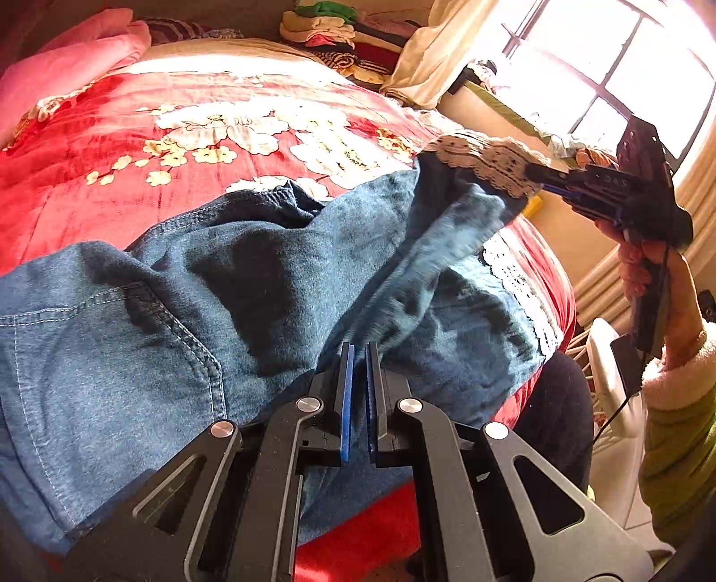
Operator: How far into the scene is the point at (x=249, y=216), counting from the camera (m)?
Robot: 0.14 metres
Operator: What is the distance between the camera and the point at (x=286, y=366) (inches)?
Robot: 5 inches
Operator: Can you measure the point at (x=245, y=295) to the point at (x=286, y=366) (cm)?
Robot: 4 centimetres
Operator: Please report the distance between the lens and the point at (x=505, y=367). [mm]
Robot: 198 millimetres
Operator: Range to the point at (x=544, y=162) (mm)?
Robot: 208 millimetres
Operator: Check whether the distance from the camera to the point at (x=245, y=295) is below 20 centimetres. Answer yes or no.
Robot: yes
